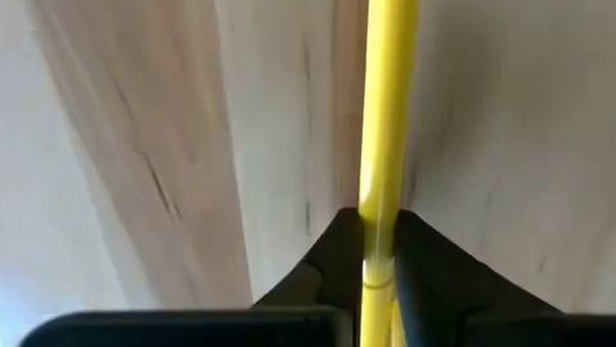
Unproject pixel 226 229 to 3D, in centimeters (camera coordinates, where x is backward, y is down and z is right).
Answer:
(-12.0, 1.6, -2.3)

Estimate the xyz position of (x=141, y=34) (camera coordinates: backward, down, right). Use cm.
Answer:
(-9.3, -3.1, -3.7)

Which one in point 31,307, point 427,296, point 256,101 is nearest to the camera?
point 427,296

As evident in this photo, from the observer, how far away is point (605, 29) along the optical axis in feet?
0.251

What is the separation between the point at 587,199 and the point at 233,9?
3.77 inches

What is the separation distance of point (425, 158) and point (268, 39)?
46 millimetres

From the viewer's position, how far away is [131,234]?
12.6cm

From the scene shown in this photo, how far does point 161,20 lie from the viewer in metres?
0.091

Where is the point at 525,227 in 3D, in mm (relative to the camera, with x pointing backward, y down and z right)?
(-104, 14, 58)

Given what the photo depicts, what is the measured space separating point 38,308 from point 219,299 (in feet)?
0.217

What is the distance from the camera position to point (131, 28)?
0.093 metres

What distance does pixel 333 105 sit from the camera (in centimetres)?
9.5

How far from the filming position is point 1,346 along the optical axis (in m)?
0.166

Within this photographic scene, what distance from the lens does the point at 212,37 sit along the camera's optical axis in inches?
3.58

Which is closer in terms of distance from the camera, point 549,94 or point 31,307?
point 549,94

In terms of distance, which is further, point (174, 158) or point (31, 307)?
point (31, 307)

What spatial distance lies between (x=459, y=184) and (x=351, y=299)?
0.051m

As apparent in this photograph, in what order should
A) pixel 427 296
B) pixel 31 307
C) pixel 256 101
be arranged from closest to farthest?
pixel 427 296, pixel 256 101, pixel 31 307

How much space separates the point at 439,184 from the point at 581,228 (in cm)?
4.0

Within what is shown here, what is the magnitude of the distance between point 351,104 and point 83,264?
10.0 cm

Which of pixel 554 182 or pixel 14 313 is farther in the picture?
pixel 14 313

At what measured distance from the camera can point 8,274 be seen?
0.470ft

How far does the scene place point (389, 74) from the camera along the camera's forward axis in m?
0.078
